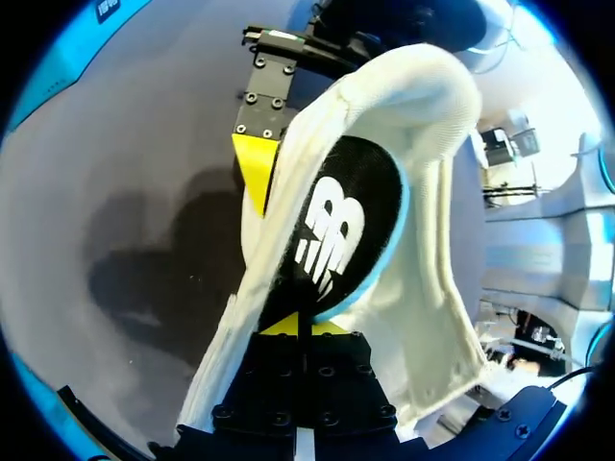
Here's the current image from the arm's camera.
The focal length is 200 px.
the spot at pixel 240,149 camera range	7.7 cm.
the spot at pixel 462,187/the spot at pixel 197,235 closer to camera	The spot at pixel 197,235.
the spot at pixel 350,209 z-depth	11.2 cm.
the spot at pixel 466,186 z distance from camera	23.7 cm.
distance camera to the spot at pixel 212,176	12.4 cm.
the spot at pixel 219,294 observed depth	12.4 cm.
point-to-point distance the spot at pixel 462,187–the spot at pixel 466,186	1.8 cm.
